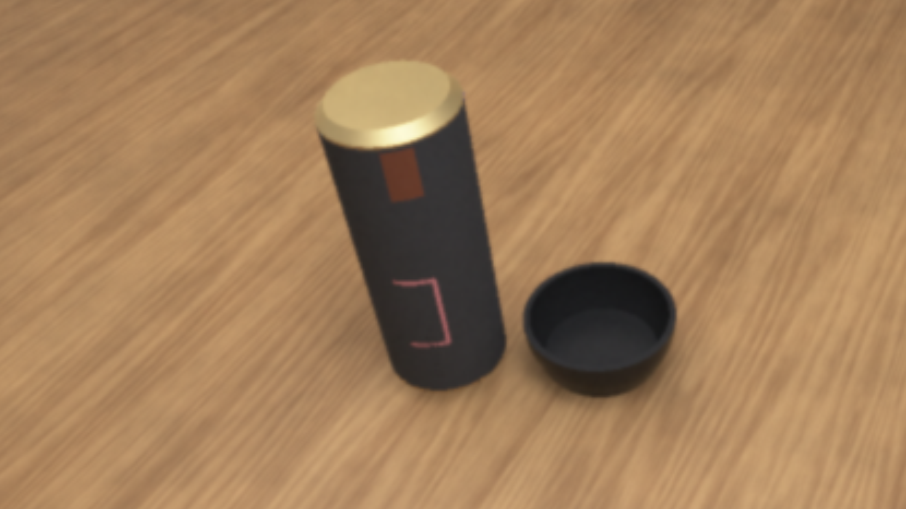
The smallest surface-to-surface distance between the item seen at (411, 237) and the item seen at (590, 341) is 0.010 meters.
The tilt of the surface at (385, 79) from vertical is 90°.
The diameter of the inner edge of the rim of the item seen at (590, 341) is 0.059 meters.
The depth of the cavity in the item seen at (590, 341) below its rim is 0.021 meters.
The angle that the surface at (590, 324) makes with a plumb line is 90°.
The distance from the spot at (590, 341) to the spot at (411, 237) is 0.109 meters.
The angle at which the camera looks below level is 40°.
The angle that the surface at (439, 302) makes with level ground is 90°.
